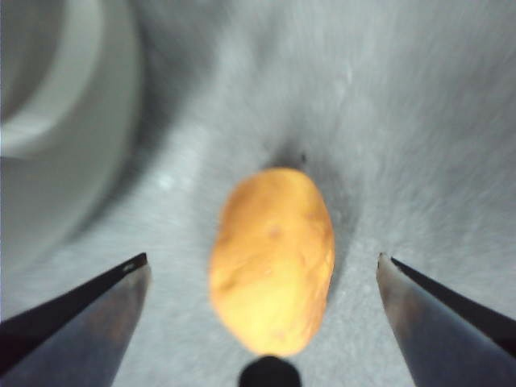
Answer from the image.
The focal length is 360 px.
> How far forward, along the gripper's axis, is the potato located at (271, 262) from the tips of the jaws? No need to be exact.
Around 0.03m.
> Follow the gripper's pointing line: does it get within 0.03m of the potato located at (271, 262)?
Yes.
